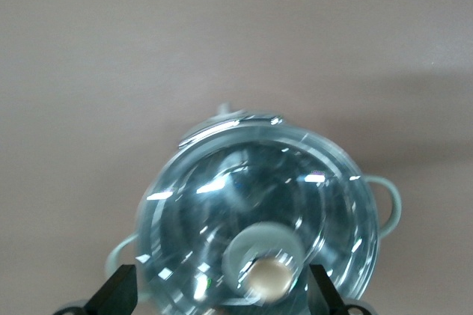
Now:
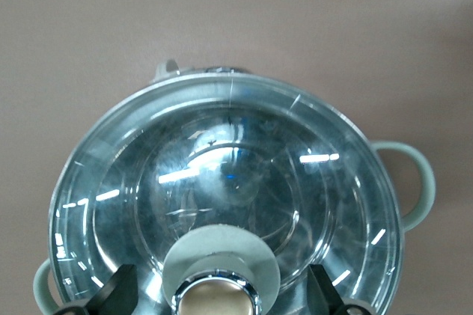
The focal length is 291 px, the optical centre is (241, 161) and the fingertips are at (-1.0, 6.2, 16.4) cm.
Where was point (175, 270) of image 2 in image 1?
[236, 253]
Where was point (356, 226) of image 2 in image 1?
[345, 230]
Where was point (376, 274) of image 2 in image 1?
[359, 265]
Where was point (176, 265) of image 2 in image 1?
[238, 250]
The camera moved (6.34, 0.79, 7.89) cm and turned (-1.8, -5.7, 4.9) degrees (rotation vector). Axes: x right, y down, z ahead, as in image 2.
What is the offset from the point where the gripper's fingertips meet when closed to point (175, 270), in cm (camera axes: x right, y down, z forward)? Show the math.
In image 1: (236, 253)
Lens distortion: small
Corrected for the turn = (236, 253) rotated by (1.8, 5.7, -4.9) degrees = (272, 242)
Disparity in x = 272 - 175 = 97 px
Pixels from centre = 272 - 241 = 31 px
Depth = (focal length * move right - pixels from centre * move ahead) / disparity = (291 * 6.34 - 31 * 7.89) / 97 = (1844.94 - 244.59) / 97 = 1600.35 / 97 = 16.5 cm
Right of the camera = (x - centre x) * depth / focal length = (175 - 241) * 16.5 / 291 = -3.7 cm
Down from the camera = (y - centre y) * depth / focal length = (270 - 161) * 16.5 / 291 = 6.2 cm
Offset = (right, down, depth) - fingertips = (-3.7, 6.2, 16.5) - (-1.0, 6.2, 16.4) = (-2.7, 0.0, 0.1) cm
If I closed now, would that point be between the fingertips? maybe
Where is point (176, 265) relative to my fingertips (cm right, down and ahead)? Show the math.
In image 1: (238, 250)
Lens distortion: small
Corrected for the turn = (238, 250) rotated by (1.8, 5.7, -4.9) degrees = (274, 239)
Disparity in x = 274 - 176 = 98 px
Pixels from centre = 274 - 241 = 33 px
Depth = (focal length * move right - pixels from centre * move ahead) / disparity = (291 * 6.34 - 33 * 7.89) / 98 = (1844.94 - 260.37) / 98 = 1584.57 / 98 = 16.2 cm
Right of the camera = (x - centre x) * depth / focal length = (176 - 241) * 16.2 / 291 = -3.6 cm
Down from the camera = (y - centre y) * depth / focal length = (265 - 161) * 16.2 / 291 = 5.8 cm
Offset = (right, down, depth) - fingertips = (-3.6, 5.8, 16.2) - (-1.0, 6.2, 16.4) = (-2.6, -0.4, -0.2) cm
If I closed now, would that point be between the fingertips? maybe
